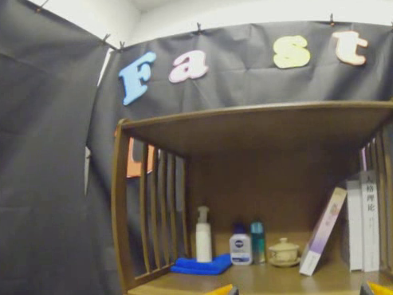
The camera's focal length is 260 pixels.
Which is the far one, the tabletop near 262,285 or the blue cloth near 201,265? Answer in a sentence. Ranking the tabletop near 262,285 and the blue cloth near 201,265 by depth, the farther comes out as the blue cloth.
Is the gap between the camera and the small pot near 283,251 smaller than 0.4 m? No
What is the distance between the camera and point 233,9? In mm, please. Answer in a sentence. The distance between the lens and point 233,9 is 1584 mm.
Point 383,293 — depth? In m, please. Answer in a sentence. From the lens, point 383,293 is about 0.087 m away.
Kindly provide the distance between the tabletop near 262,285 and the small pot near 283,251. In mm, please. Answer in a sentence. Between the tabletop near 262,285 and the small pot near 283,251, the distance is 166 mm.
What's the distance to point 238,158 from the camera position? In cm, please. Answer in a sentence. From where the picture was taken, point 238,158 is about 77.9 cm away.
